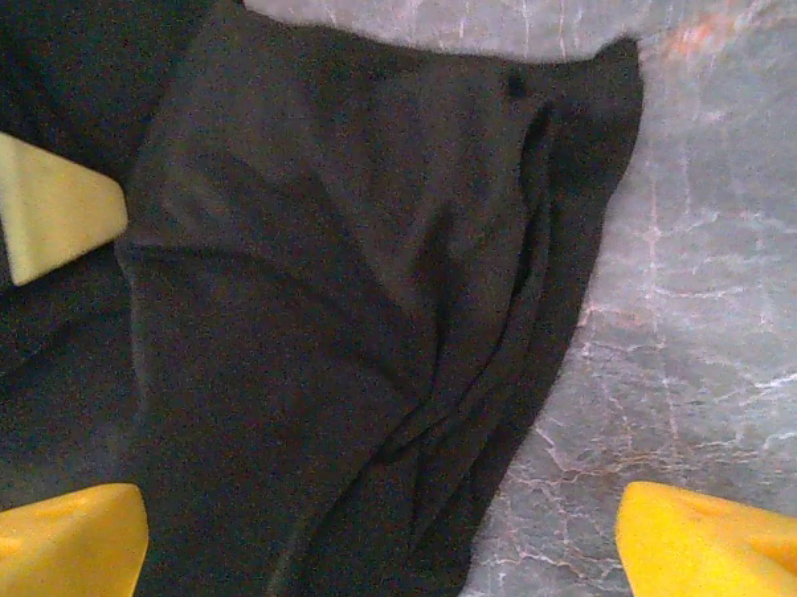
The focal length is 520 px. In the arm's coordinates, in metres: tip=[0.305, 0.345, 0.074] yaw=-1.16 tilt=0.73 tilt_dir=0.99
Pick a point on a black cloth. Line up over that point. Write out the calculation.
Black cloth: pixel (360, 244)
Spot straight below the gripper: (458, 470)
Offset right in the image ≈ -0.021 m
Offset up in the image ≈ 0.059 m
Image right, in the arm's axes = (cos(yaw), sin(yaw)) = (cos(-1.16), sin(-1.16)) = (0.399, -0.917)
Image up, in the arm's axes = (-sin(yaw), cos(yaw)) = (0.917, 0.399)
Move = offset right * image right + offset up * image up = -0.021 * (0.399, -0.917) + 0.059 * (0.917, 0.399) = (0.046, 0.043) m
Target = tip + move = (0.305, 0.345) + (0.046, 0.043) = (0.351, 0.388) m
Length of the move = sqrt(0.046^2 + 0.043^2) = 0.063 m
Lined up to begin with (within 0.02 m)? 0.063 >= 0.02, so no
